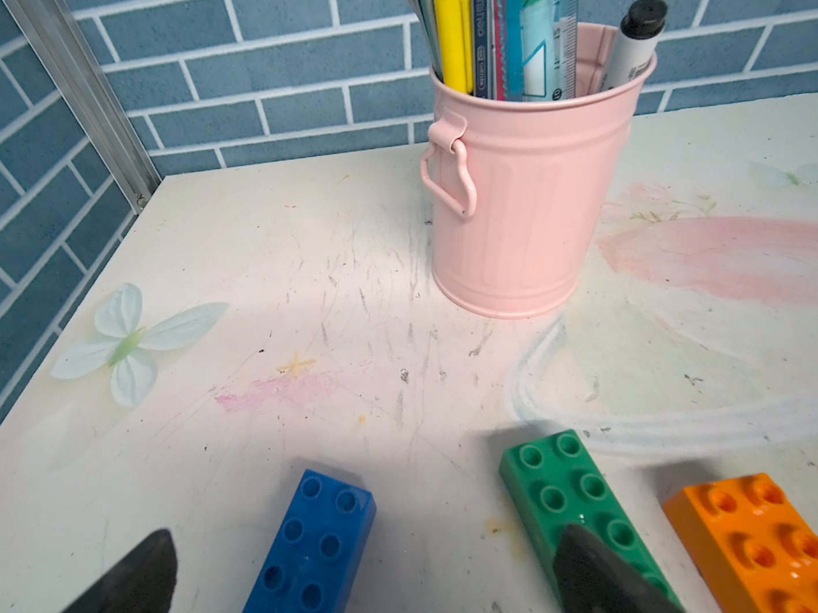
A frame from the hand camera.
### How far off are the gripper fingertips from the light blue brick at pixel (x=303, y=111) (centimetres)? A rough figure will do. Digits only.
41

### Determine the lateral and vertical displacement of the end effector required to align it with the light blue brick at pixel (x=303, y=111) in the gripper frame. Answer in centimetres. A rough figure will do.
left by 7 / up by 8

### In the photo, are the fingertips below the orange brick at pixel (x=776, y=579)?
no

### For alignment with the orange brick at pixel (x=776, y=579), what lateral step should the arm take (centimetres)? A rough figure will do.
right by 13

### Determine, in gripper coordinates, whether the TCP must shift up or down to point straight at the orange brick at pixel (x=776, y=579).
down

